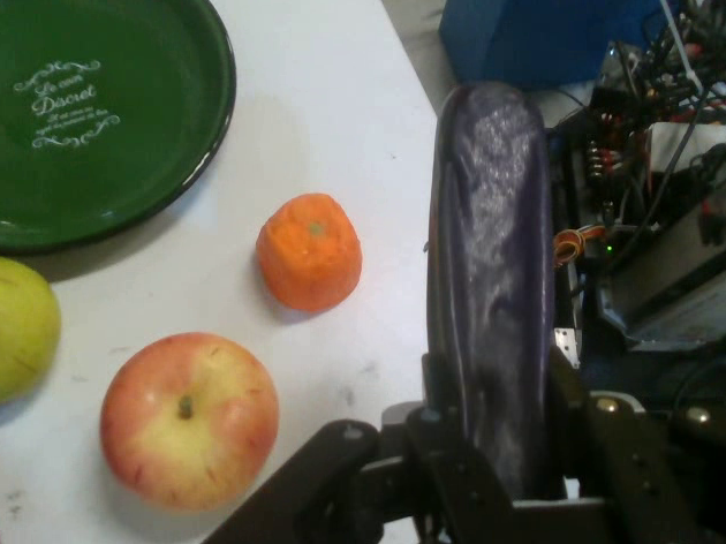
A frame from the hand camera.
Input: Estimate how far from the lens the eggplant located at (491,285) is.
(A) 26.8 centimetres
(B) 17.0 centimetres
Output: (B)
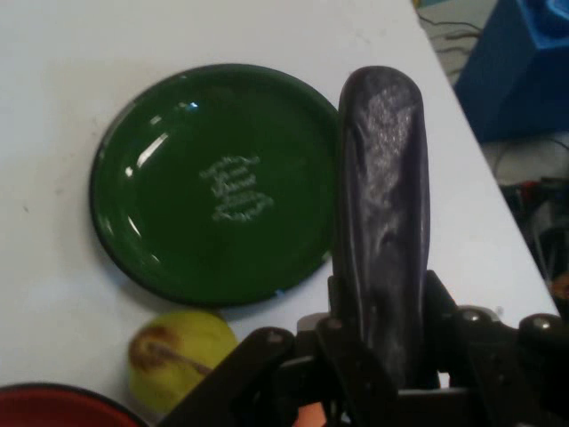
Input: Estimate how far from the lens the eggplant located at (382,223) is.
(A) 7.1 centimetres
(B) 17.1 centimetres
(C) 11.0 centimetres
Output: (B)
